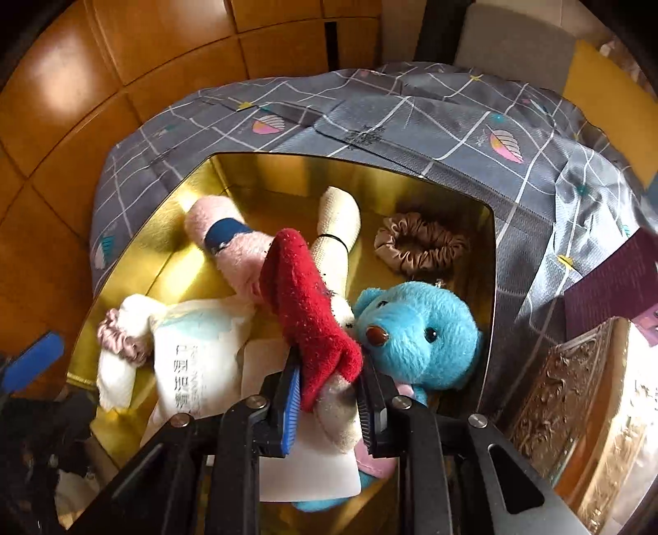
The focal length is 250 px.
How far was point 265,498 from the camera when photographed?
0.291ft

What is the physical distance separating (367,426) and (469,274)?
5.27 inches

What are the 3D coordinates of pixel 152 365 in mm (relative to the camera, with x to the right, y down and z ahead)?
(-150, 67, 173)

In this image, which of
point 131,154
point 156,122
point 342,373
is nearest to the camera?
point 342,373

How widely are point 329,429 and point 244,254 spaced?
0.119m

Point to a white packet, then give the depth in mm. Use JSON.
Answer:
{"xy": [193, 362], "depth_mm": 126}

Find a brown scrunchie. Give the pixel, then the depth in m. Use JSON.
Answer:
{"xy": [420, 247], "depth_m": 0.189}

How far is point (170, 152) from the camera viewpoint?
34.9cm

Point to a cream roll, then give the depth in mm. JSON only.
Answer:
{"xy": [337, 231], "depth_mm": 162}

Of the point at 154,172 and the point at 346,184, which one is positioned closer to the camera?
the point at 346,184

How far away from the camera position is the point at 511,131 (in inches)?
9.84

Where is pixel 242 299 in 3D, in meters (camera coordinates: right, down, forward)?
(-0.061, 0.008, 0.175)

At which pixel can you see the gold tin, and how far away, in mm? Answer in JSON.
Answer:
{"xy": [487, 264], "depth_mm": 137}

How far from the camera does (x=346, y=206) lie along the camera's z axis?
6.87 inches

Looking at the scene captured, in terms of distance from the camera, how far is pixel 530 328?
15.9cm

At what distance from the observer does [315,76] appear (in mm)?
429

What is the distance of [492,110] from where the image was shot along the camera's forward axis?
307 millimetres

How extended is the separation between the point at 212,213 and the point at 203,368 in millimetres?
126

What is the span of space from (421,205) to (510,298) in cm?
10.4

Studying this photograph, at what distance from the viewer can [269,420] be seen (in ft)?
0.237

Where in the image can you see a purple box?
[617,280]

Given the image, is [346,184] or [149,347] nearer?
[149,347]

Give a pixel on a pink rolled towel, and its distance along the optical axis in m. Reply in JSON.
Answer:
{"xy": [230, 247], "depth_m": 0.169}
